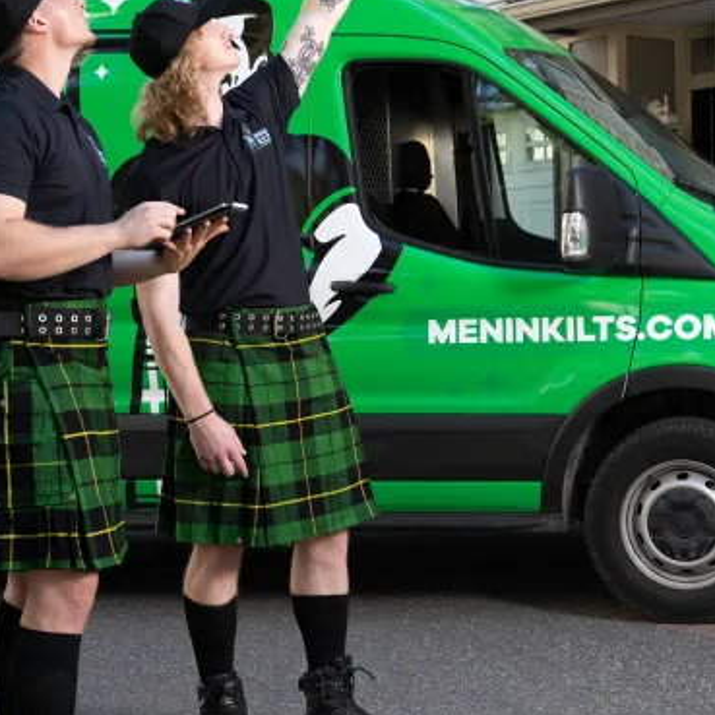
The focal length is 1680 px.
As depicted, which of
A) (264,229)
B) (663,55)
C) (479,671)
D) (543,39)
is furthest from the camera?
(663,55)

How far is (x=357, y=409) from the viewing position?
655cm

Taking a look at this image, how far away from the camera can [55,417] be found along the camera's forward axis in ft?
12.5

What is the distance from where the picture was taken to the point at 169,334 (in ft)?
14.0

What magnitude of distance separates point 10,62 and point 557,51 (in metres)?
3.53

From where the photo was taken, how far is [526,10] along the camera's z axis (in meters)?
12.1

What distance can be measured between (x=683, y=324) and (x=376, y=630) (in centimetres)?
165

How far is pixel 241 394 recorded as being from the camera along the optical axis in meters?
4.48

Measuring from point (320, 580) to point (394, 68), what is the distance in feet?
8.45

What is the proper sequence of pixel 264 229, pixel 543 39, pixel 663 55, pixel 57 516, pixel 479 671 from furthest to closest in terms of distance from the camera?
pixel 663 55 > pixel 543 39 > pixel 479 671 > pixel 264 229 > pixel 57 516

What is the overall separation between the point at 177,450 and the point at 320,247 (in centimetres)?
210

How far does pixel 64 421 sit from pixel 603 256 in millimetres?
2869

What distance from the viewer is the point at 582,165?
6.18 m

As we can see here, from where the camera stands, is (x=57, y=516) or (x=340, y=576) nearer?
(x=57, y=516)

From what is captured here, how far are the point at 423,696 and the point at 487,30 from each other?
8.66 ft

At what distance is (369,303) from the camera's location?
6.50 meters

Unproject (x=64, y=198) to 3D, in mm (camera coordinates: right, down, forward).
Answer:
(-652, -356, 3805)

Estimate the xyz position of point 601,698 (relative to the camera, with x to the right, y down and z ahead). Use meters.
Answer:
(0.78, 1.09, 5.38)

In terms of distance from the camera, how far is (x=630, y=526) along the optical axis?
631 cm

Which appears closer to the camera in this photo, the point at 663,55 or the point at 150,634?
the point at 150,634

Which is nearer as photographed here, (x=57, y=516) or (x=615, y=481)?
(x=57, y=516)

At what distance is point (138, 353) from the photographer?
6822 mm

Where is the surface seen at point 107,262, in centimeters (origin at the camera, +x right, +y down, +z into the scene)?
(-57, -22, 390)
